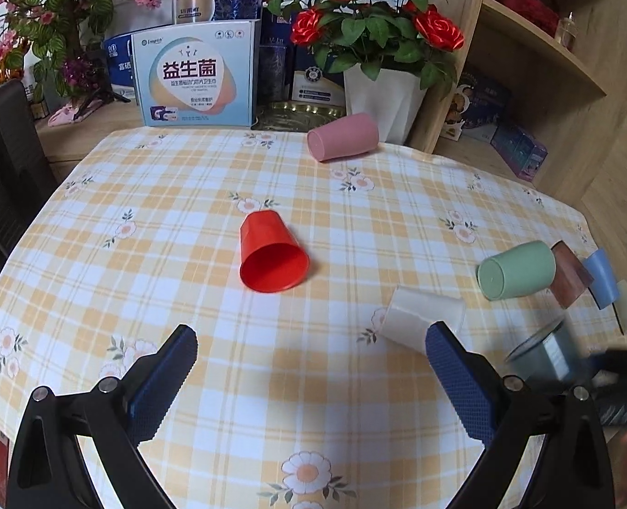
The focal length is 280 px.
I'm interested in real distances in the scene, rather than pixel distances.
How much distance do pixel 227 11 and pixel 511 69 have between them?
82.6 centimetres

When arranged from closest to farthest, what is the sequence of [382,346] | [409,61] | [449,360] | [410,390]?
[449,360] < [410,390] < [382,346] < [409,61]

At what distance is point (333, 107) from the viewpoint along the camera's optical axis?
0.663 metres

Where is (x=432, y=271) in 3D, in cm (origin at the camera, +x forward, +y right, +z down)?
(32.5, 14.5, 2.2)

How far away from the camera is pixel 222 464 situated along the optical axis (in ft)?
0.556

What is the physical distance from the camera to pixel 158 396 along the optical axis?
73mm

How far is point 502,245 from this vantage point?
1.246ft

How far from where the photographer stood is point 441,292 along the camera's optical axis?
1.002ft

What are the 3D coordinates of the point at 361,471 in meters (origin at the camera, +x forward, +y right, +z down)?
(0.179, 0.040, 0.178)

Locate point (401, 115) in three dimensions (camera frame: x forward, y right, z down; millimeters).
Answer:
(450, 160, -250)

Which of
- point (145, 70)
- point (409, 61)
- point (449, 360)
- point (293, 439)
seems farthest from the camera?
point (145, 70)

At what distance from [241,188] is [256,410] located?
0.931 feet

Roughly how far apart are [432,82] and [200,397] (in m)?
0.480

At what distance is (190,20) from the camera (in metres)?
0.430

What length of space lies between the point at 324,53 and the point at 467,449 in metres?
0.545

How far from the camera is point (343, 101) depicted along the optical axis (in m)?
0.670

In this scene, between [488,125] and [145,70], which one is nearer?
[145,70]

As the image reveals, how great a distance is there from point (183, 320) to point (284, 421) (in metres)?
0.131

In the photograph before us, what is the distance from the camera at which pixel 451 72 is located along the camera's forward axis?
0.335m

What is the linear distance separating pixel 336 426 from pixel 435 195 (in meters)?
0.378

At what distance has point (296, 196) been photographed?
37.8 cm

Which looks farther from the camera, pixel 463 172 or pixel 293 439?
pixel 463 172
